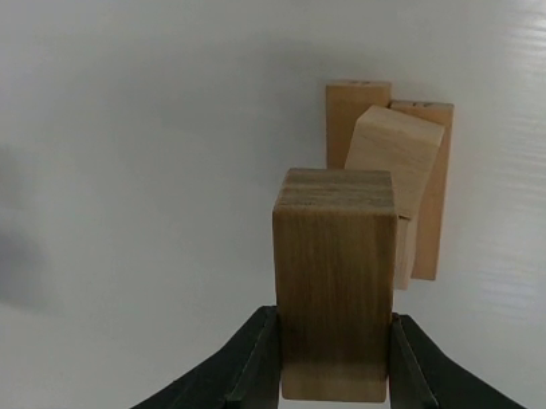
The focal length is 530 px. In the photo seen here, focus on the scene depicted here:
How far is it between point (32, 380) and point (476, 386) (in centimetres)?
35.1

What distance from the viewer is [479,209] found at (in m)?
0.22

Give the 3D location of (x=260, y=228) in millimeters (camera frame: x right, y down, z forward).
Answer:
(-5, 12, 260)

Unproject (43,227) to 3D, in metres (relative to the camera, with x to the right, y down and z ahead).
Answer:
(-0.126, 0.013, 0.309)

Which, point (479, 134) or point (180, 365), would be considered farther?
point (180, 365)

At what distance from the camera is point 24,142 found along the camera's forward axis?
0.29 meters

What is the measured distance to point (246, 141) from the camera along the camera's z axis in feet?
0.81

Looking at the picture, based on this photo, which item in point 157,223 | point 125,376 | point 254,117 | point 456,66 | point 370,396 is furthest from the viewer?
point 125,376

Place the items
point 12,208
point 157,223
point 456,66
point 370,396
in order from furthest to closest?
point 12,208 > point 157,223 > point 456,66 > point 370,396

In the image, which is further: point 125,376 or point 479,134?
point 125,376

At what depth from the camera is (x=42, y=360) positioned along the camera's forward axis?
0.35 metres

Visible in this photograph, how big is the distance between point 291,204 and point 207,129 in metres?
0.14

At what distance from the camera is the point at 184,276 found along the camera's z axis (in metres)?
0.29

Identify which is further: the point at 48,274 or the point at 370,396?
the point at 48,274

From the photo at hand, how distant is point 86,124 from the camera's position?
0.27 metres

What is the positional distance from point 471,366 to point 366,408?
0.212 ft

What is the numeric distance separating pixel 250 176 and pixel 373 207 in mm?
134

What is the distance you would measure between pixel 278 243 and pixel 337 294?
19 millimetres

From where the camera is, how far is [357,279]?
12.6cm

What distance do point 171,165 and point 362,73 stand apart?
0.342 ft

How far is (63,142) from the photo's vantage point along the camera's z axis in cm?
28.3

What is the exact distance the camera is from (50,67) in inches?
10.62

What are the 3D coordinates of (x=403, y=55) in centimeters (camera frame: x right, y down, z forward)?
(5.2, -5.9, 20.9)
